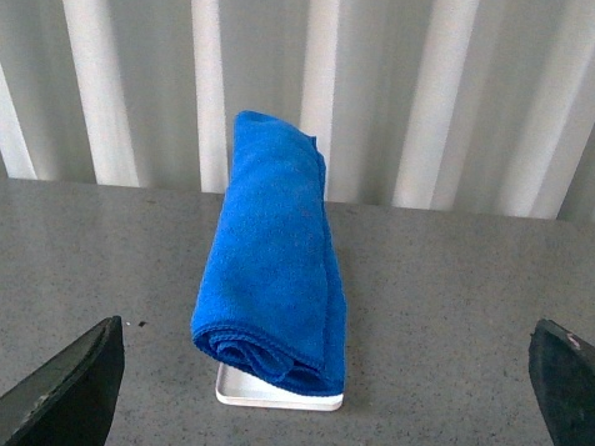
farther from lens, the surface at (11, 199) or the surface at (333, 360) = the surface at (11, 199)
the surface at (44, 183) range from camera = 0.741 m
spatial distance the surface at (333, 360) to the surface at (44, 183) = 0.604 m
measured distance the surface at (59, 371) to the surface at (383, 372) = 0.410 m
